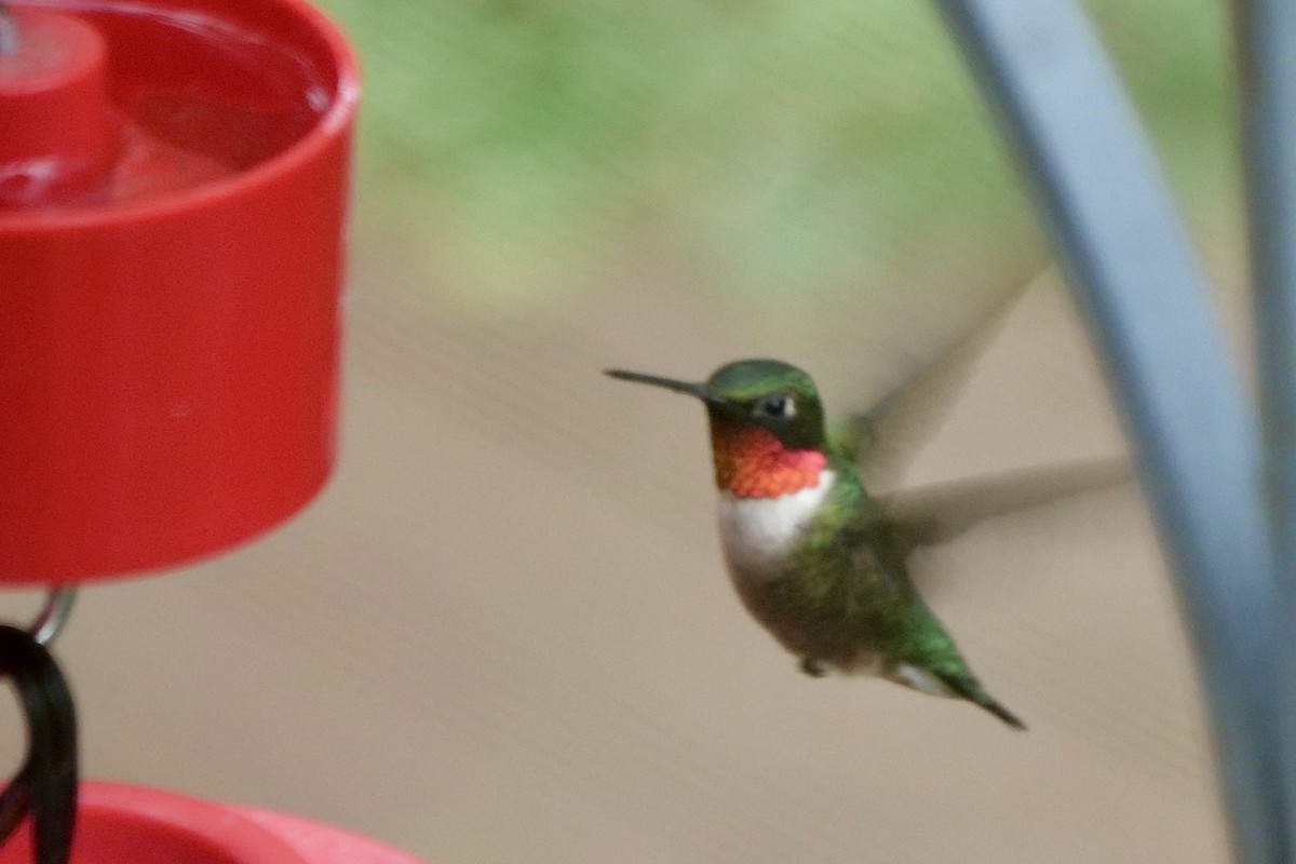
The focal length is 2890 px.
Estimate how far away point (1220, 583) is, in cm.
35.0
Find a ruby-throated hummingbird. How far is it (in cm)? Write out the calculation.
Position in the image: (817, 535)
Opposite edges: (712, 376), (1011, 726)
Span in the image = √((1011 - 712)² + (726 - 376)²) = 460 px
Physical span ≈ 7.2 cm
Depth = focal length × physical span / span in the image = 2890 × 7.2 / 460 = 45.2 cm
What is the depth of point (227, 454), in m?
0.37
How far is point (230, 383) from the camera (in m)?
0.37
